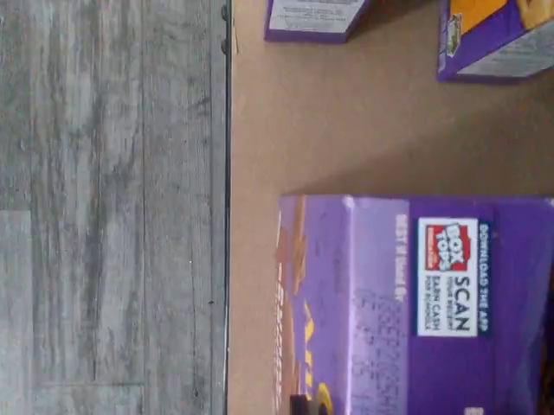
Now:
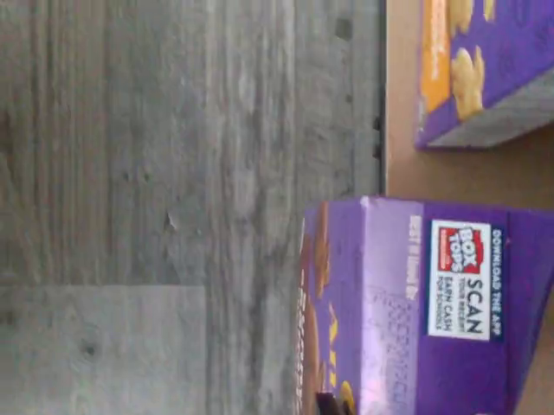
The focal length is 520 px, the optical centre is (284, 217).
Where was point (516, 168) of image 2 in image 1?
[377, 67]
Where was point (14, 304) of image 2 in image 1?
out of view
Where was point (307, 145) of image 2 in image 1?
[156, 45]
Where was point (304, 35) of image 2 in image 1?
out of view
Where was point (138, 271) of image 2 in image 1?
out of view
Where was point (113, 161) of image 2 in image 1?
out of view
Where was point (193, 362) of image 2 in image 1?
[17, 299]
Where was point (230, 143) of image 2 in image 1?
[61, 39]
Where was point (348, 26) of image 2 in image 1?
out of view
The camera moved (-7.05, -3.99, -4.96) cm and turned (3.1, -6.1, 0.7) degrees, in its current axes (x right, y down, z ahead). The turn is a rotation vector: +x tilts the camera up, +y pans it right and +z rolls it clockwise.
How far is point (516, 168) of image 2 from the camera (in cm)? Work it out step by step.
Match in image 1: (377, 67)
Lens distortion: small
Corrected for the turn = (377, 67) rotated by (-3.1, 6.1, -0.7) degrees = (432, 92)
Disparity in x = 432 − 516 = -84 px
Pixels from centre = 432 − 284 = 148 px
Depth = (focal length × move right − pixels from centre × move ahead) / disparity = (520 × (-7.05) − 148 × (-4.96)) / (-84) = (-3666 − (-734.08)) / (-84) = -2931.92 / (-84) = 34.9 cm
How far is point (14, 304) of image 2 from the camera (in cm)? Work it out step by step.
Match in image 1: out of view, so can't triangulate
Depth by eye ≈ 43.3 cm
